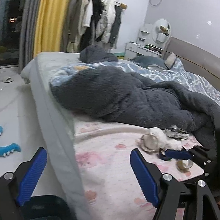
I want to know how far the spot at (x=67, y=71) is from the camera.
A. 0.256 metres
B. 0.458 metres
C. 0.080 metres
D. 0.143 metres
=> B
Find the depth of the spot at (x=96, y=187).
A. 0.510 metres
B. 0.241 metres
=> B
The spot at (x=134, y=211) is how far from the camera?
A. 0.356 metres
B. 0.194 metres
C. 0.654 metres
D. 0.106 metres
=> B
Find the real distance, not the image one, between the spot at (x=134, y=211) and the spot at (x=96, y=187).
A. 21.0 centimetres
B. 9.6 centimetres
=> B
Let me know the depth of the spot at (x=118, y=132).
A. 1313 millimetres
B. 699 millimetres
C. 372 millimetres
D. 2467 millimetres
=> C
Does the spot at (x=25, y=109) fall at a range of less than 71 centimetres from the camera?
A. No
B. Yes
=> A
